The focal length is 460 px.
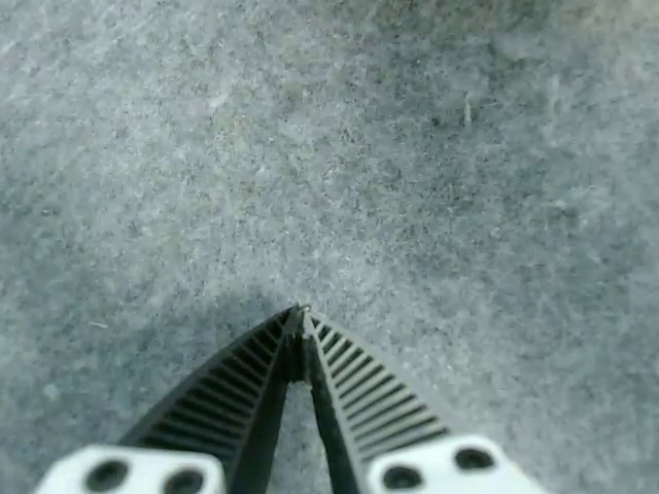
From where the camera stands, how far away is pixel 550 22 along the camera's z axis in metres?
0.140

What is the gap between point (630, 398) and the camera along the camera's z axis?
12.6cm

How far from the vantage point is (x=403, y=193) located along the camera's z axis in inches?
5.48

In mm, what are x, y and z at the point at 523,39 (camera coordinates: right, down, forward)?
(58, -63, 140)

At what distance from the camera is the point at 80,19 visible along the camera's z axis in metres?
0.160

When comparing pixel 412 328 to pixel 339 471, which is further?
pixel 412 328

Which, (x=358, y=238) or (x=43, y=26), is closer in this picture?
(x=358, y=238)

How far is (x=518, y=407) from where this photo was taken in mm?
129

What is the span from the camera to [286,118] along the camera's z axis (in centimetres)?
14.6

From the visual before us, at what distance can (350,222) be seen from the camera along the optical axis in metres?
0.140

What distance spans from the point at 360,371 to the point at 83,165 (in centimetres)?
11.6

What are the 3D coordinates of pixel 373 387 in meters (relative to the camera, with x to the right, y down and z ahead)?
(0.009, 0.028, 0.094)

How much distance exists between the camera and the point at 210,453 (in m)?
0.080

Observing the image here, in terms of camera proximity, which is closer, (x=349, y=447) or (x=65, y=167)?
(x=349, y=447)

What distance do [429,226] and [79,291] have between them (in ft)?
0.365

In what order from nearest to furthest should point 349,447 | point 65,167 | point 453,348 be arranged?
1. point 349,447
2. point 453,348
3. point 65,167

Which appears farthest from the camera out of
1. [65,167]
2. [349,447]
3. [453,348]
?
[65,167]

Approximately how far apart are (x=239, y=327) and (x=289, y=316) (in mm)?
23

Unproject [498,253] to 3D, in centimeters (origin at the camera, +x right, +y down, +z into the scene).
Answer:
(4.9, 0.2, 13.4)

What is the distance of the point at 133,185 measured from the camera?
0.493ft

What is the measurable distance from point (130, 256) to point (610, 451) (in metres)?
0.149

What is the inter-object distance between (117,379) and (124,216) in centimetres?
5.1

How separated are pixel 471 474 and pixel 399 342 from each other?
0.209ft
